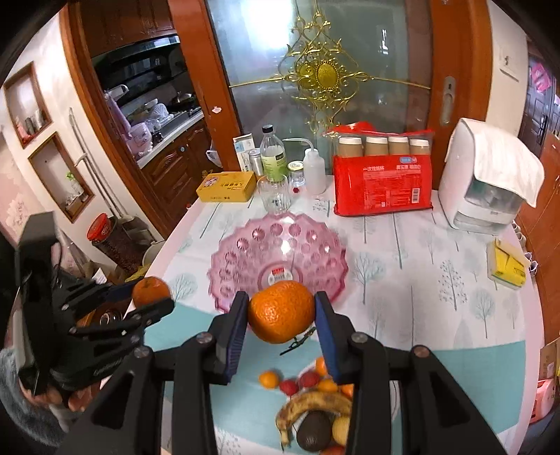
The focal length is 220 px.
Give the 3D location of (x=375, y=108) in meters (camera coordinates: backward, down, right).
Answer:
(-0.487, -0.381, 0.271)

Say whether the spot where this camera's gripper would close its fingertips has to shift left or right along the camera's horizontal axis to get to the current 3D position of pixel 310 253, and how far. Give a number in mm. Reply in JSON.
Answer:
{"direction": "right", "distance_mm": 64}

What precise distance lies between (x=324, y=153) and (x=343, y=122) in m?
0.135

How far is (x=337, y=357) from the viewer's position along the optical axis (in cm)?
7.1

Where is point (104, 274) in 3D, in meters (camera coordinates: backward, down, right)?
(-1.079, 0.225, -1.204)

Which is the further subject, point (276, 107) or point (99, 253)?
point (99, 253)

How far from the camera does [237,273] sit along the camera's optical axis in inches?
18.05

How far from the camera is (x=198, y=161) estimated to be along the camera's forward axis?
5.370 feet

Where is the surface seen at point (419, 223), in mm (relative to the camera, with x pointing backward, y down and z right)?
(-492, -47, 375)

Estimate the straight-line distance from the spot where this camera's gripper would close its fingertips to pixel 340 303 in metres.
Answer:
0.315

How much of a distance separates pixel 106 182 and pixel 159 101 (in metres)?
1.030

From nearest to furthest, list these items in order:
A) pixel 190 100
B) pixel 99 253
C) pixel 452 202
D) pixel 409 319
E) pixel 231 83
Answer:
pixel 409 319 → pixel 452 202 → pixel 231 83 → pixel 99 253 → pixel 190 100

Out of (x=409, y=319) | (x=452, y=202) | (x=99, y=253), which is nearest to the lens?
(x=409, y=319)

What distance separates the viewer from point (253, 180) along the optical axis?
67.0 cm

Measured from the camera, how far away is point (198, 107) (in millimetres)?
1654

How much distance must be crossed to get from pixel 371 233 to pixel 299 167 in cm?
28.8

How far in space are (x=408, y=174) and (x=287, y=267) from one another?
1.246 feet

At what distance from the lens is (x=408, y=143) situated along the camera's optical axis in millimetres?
427

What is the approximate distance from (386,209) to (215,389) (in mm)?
569

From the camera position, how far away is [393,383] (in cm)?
28.1

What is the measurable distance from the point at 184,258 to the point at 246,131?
0.460 metres

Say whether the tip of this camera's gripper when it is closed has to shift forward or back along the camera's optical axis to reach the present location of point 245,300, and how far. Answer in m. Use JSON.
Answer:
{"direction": "back", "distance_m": 0.020}

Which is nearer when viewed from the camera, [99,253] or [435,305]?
[435,305]

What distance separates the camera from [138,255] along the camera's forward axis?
1.310m

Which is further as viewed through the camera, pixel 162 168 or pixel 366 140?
pixel 162 168

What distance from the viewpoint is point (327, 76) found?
444 mm

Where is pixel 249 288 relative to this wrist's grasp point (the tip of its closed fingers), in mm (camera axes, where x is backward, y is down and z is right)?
(-321, 65, -68)
